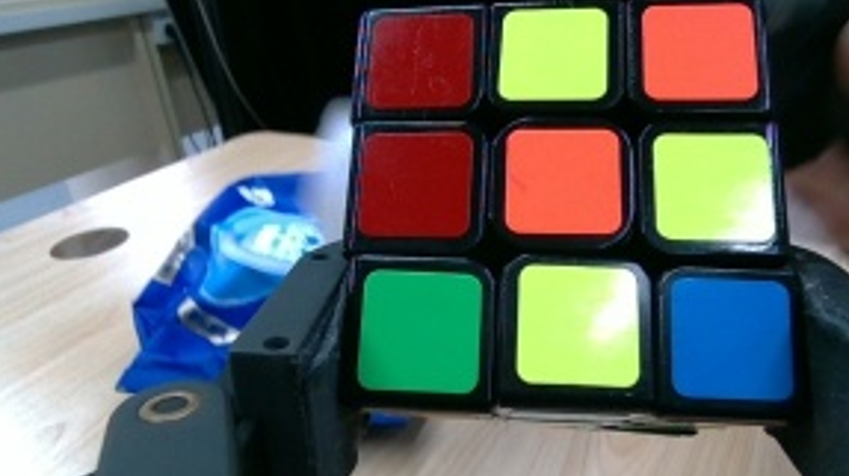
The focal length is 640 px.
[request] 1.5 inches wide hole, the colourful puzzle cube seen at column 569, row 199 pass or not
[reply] nope
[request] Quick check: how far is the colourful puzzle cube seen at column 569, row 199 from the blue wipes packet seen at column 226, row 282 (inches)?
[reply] about 9.4 inches
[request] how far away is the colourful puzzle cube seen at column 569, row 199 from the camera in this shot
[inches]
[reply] about 3.5 inches
